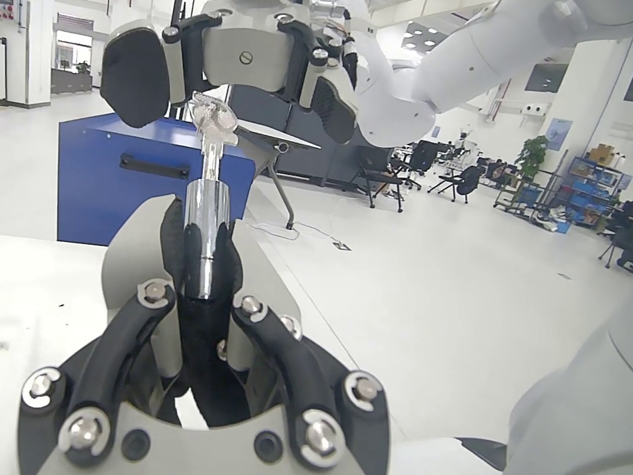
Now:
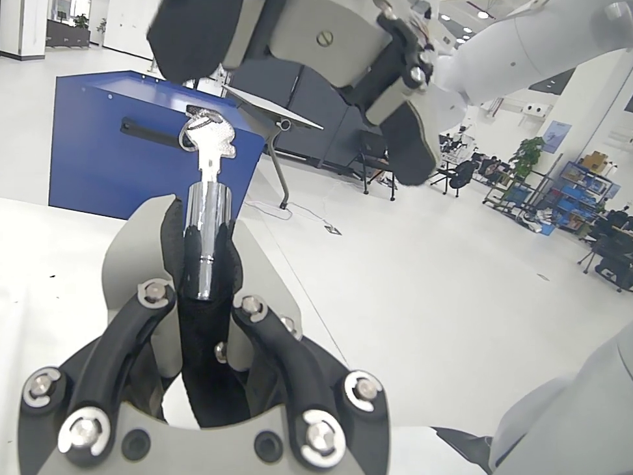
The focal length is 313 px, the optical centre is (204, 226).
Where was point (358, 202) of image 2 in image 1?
[365, 216]
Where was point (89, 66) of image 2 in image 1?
[92, 108]
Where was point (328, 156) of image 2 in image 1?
[331, 174]
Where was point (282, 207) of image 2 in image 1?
[289, 227]
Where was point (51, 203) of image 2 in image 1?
[59, 238]
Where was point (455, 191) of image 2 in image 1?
[464, 197]
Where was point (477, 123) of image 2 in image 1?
[478, 129]
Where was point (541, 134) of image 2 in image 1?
[543, 132]
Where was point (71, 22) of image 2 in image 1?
[74, 69]
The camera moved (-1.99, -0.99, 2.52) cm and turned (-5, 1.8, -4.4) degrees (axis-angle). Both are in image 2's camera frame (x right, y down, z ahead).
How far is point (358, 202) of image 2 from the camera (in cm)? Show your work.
Same point in image 1: (365, 216)
Lens distortion: small
With the camera's turn undone = (365, 216) rotated by (5, -1.8, 4.4) degrees = (355, 201)
Disparity in x = 355 - 358 = -3 px, too small to triangulate
Depth: about 357.4 cm
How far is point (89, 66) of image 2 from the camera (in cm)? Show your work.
Same point in image 1: (92, 108)
Lens distortion: small
With the camera's turn undone = (92, 108) rotated by (5, -1.8, 4.4) degrees = (87, 65)
Disparity in x = 87 - 89 = -2 px, too small to triangulate
Depth: about 575.1 cm
